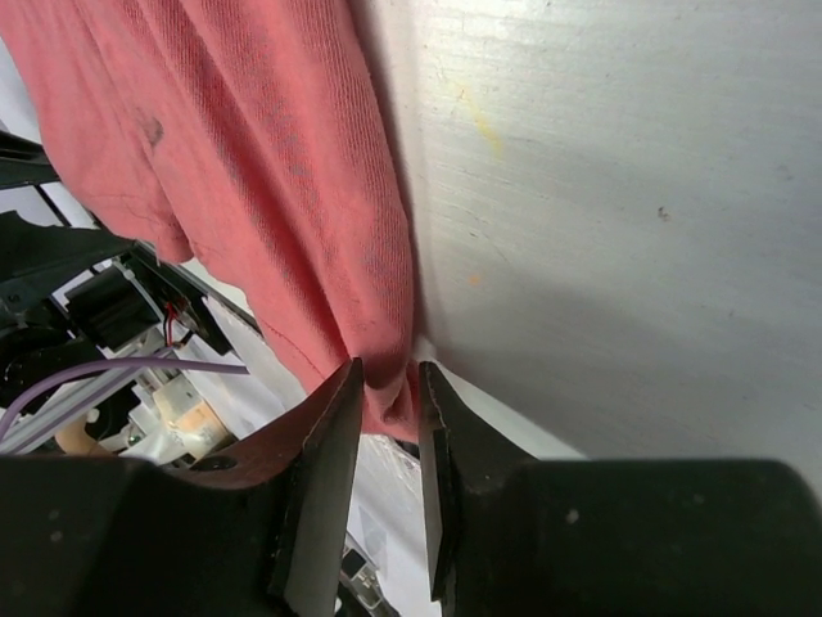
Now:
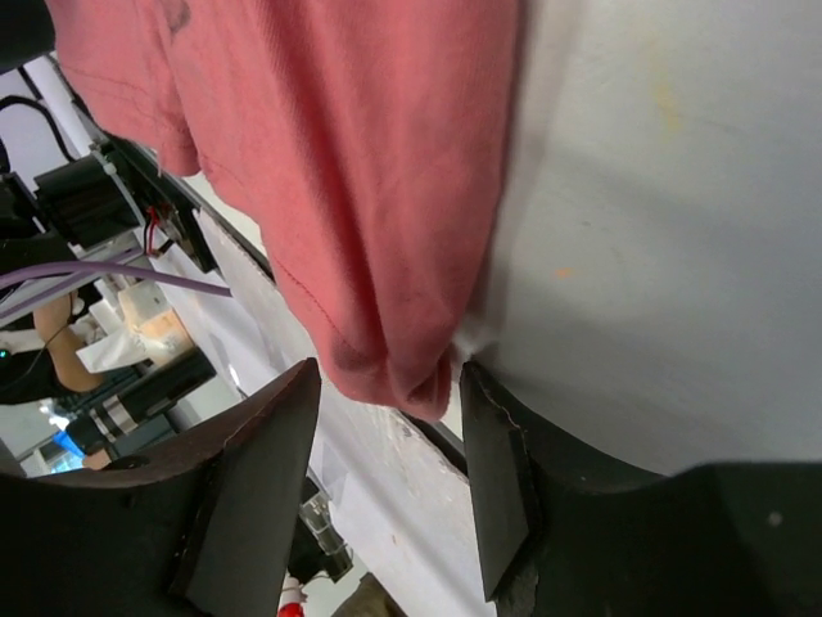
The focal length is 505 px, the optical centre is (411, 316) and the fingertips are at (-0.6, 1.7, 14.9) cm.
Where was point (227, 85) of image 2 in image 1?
[199, 179]
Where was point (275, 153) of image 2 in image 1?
[241, 226]
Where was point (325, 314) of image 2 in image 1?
[306, 357]
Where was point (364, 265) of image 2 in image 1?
[326, 306]
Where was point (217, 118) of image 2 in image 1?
[197, 208]
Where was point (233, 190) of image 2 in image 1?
[220, 267]
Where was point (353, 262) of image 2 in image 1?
[317, 306]
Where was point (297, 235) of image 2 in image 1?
[271, 293]
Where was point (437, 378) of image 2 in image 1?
[411, 399]
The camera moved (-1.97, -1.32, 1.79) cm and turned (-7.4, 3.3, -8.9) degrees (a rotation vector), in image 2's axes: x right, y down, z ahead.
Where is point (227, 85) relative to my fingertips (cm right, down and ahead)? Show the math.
Same point in image 1: (199, 179)
Lens distortion: small
Without the rotation = (199, 179) rotated by (7.4, -3.3, 8.9) degrees = (183, 65)
Parallax in x = 183 - 227 = -44 px
Pixels from centre = 183 - 411 = -228 px
Depth = (focal length · move right - pixels from centre · move ahead) / parallax = (505 · (-1.97) - (-228) · 1.79) / (-44) = (-994.85 - (-408.12)) / (-44) = -586.73 / (-44) = 13.3 cm
Right of the camera = (x - centre x) · depth / focal length = (227 - 411) · 13.3 / 505 = -4.8 cm
Down from the camera = (y - centre y) · depth / focal length = (85 - 316) · 13.3 / 505 = -6.1 cm
Offset = (right, down, depth) - fingertips = (-4.8, -6.1, 13.3) - (-0.6, 1.7, 14.9) = (-4.2, -7.8, -1.6) cm
Would closing now pinch that exact spot? no
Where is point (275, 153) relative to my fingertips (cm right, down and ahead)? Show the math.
Same point in image 1: (241, 226)
Lens distortion: small
Without the rotation = (241, 226) rotated by (7.4, -3.3, 8.9) degrees = (223, 125)
Parallax in x = 223 - 275 = -52 px
Pixels from centre = 223 - 411 = -188 px
Depth = (focal length · move right - pixels from centre · move ahead) / parallax = (505 · (-1.97) - (-188) · 1.79) / (-52) = (-994.85 - (-336.52)) / (-52) = -658.33 / (-52) = 12.7 cm
Right of the camera = (x - centre x) · depth / focal length = (275 - 411) · 12.7 / 505 = -3.4 cm
Down from the camera = (y - centre y) · depth / focal length = (153 - 316) · 12.7 / 505 = -4.1 cm
Offset = (right, down, depth) - fingertips = (-3.4, -4.1, 12.7) - (-0.6, 1.7, 14.9) = (-2.8, -5.8, -2.2) cm
Would closing now pinch that exact spot? no
